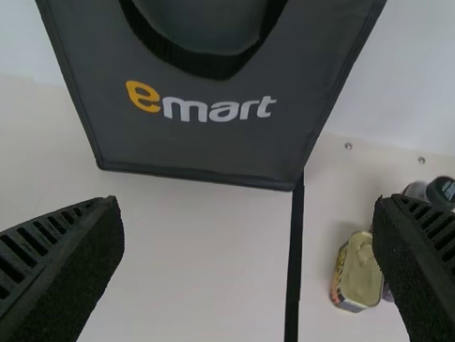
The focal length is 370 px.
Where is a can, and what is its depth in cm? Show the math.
Position in the image: (356, 289)
Endpoints: (352, 311), (367, 232)
Apparent span = sqrt((367 - 352)^2 + (311 - 232)^2) = 80 px
Real span: about 10.6 cm
Distance = focal length * real span / apparent span = 370 * 10.6 / 80 = 49.0 cm
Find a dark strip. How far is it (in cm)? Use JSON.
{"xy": [295, 248], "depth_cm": 53.0}
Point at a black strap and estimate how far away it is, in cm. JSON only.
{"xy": [208, 65], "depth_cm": 31.2}
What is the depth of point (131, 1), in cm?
26.2
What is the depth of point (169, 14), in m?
0.27
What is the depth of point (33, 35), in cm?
51.0
